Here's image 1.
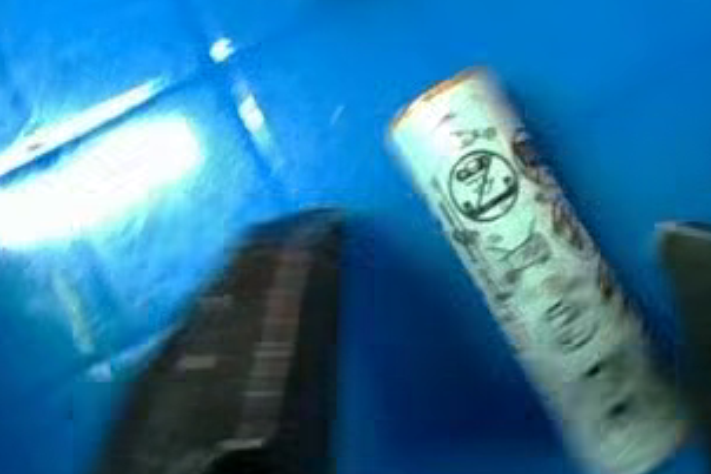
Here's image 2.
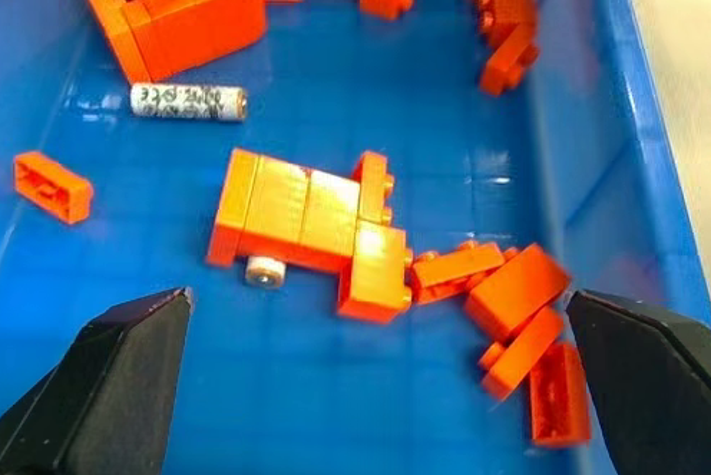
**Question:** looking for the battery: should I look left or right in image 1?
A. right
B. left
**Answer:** A.

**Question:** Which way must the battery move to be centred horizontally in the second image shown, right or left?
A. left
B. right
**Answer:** B.

